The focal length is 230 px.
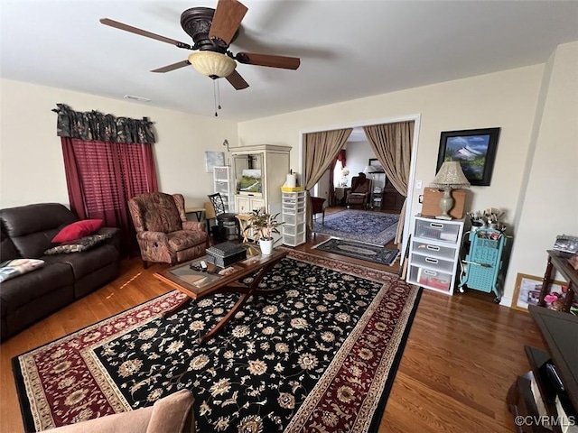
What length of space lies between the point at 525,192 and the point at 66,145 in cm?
534

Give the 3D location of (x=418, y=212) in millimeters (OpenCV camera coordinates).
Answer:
(1803, -57, 3189)

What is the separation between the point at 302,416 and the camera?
1328 mm

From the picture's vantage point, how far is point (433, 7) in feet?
4.92

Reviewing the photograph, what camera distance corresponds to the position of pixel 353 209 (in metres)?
7.57

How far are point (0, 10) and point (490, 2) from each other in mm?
3142

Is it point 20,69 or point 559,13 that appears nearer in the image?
point 559,13

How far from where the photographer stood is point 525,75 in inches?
93.3

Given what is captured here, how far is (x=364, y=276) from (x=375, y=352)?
1266mm

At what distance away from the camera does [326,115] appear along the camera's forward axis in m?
3.81

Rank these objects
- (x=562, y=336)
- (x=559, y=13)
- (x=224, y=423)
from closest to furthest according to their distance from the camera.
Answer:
(x=562, y=336) < (x=224, y=423) < (x=559, y=13)

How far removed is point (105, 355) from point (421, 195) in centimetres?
375

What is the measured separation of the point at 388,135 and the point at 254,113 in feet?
7.87

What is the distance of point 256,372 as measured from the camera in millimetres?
1607

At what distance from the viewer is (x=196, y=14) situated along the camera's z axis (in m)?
1.46

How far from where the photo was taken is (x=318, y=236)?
15.7 feet

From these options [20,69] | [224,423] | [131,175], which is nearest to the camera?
[224,423]

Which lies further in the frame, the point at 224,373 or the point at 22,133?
the point at 22,133

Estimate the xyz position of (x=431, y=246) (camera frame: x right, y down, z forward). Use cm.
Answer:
(168, 36, 270)

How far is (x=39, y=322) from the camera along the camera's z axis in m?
2.12

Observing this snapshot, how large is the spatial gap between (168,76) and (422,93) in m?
3.08

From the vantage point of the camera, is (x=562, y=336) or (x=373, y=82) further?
(x=373, y=82)

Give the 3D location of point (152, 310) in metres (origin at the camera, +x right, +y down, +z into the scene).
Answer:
(-1.38, 0.95, 2.31)
